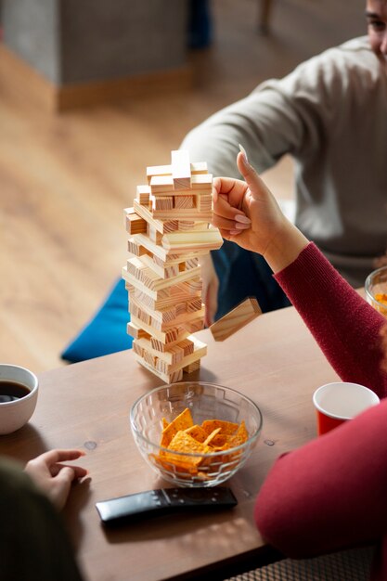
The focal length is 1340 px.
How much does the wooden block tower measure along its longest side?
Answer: The maximum extent of the wooden block tower is roughly 0.27 meters.
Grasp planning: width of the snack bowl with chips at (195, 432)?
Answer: The true width of the snack bowl with chips at (195, 432) is 0.15 meters.
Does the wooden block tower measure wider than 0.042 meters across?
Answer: Yep
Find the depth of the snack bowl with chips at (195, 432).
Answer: Along the camera's viewing axis, the snack bowl with chips at (195, 432) is 1.50 meters out.
